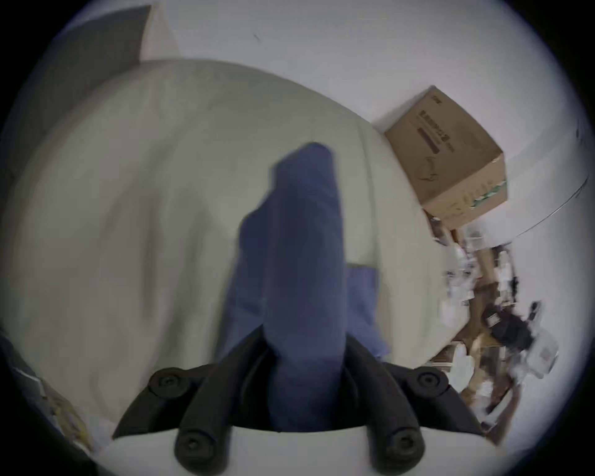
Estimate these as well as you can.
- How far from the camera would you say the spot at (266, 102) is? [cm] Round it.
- Around 43 centimeters.
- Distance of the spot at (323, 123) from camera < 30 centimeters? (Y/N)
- N.
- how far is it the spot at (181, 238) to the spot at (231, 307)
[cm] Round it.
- Around 11 centimeters.
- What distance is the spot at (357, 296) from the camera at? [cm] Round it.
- Around 28 centimeters.
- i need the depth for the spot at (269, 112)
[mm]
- Around 406 millimeters.
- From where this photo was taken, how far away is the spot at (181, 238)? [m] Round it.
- Around 0.19 meters.
